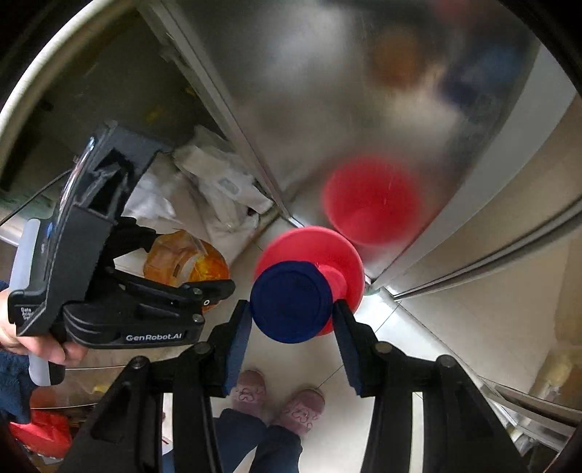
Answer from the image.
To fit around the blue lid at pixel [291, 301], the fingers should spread 2 inches.
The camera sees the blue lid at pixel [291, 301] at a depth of 5 inches.
